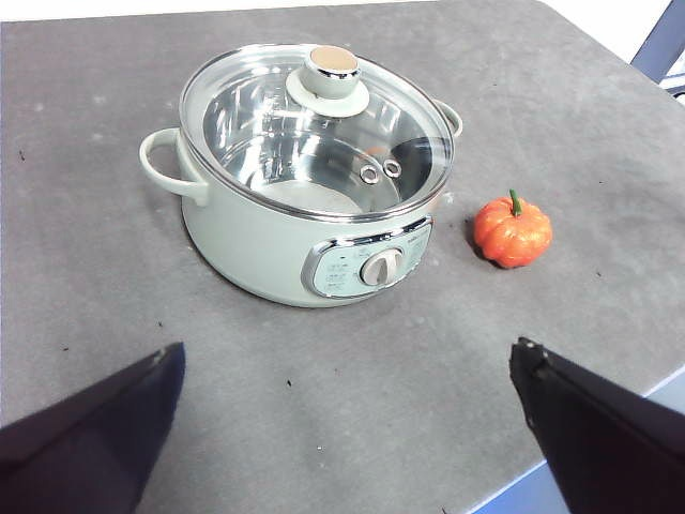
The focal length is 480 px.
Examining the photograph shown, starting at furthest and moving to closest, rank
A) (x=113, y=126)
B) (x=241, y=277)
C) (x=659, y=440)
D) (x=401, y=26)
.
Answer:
(x=401, y=26), (x=113, y=126), (x=241, y=277), (x=659, y=440)

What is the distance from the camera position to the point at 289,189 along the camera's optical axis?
21.71 inches

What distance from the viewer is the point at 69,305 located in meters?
0.427

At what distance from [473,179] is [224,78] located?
1.149ft

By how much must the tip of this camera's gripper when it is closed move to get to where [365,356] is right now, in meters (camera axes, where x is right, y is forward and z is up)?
(0.014, 0.319, -0.065)

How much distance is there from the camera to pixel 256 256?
1.320 feet

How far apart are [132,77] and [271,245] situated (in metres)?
0.411

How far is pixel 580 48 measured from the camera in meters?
0.988

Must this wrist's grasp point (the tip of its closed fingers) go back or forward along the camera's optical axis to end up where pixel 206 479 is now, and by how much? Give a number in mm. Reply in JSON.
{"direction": "forward", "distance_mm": 229}

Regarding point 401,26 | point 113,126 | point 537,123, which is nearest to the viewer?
point 113,126

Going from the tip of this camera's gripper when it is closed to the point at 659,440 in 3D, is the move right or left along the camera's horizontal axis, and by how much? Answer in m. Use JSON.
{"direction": "right", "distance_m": 0.051}

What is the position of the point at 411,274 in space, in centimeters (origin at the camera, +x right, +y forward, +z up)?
(6.7, 52.7, -1.9)

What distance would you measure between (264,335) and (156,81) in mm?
408

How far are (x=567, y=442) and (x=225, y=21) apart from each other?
0.836m

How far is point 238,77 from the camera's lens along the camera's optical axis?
1.499 ft

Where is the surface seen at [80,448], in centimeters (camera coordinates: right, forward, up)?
(-4.8, 8.7, -3.4)

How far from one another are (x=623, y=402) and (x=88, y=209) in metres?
0.520

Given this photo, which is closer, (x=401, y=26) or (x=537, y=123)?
(x=537, y=123)

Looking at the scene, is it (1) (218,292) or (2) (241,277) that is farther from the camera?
(1) (218,292)

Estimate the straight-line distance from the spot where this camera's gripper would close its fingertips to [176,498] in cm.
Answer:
29.0

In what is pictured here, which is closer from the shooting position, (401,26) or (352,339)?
(352,339)

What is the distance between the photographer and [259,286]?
42.9 cm

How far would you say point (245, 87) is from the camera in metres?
0.460

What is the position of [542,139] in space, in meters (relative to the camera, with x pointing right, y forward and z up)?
(0.292, 0.742, 0.179)

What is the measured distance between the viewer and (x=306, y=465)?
0.381m

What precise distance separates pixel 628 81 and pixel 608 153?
0.924ft

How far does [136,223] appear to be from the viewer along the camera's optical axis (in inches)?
19.61
